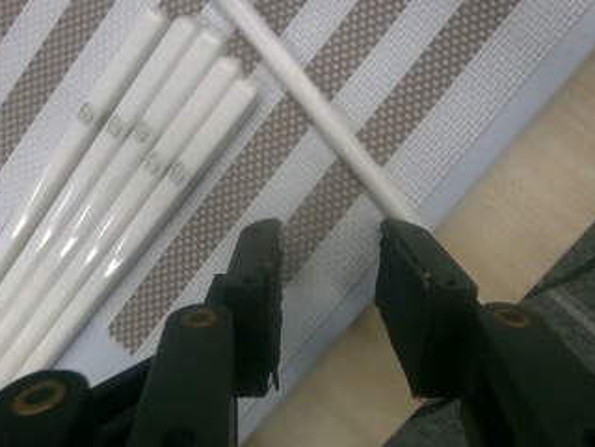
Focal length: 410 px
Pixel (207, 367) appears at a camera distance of 6 cm.
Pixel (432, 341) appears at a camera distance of 7 cm.
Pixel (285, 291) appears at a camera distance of 12 cm.
